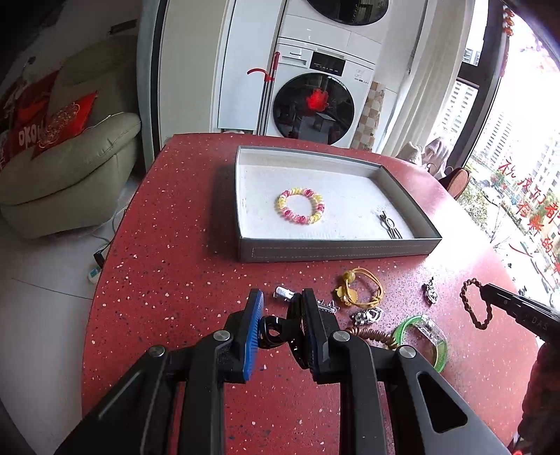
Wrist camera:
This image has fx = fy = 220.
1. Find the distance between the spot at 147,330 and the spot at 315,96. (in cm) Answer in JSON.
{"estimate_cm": 131}
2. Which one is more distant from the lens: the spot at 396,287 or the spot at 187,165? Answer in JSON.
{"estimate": "spot at 187,165"}
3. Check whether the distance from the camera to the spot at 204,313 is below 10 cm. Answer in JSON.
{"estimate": false}
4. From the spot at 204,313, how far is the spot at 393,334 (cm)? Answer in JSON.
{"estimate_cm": 19}
